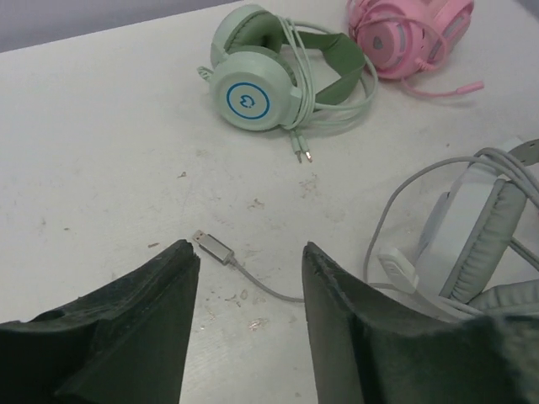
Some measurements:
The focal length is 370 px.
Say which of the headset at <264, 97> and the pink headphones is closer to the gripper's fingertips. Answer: The headset
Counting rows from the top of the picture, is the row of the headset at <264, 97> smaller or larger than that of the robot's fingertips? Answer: Smaller
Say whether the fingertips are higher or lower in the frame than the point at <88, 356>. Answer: Higher
